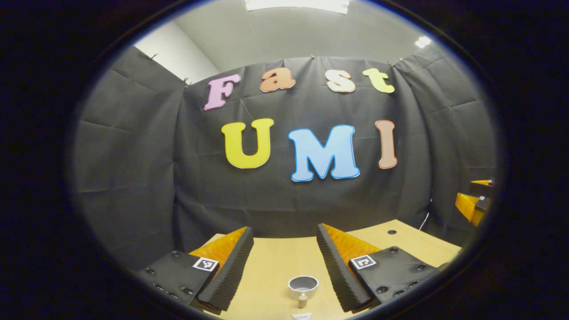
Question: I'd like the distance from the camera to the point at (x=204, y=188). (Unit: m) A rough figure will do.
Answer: 0.90 m.

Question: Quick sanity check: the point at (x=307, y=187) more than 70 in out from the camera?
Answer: No

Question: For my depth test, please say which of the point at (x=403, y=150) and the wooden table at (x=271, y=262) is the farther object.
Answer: I think the point at (x=403, y=150).

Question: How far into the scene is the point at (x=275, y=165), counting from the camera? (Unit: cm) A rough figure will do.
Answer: Close to 89 cm.

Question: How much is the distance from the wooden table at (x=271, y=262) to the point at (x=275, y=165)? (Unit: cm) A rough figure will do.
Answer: Around 63 cm, point to point.

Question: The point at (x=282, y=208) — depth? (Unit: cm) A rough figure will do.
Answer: Around 84 cm.

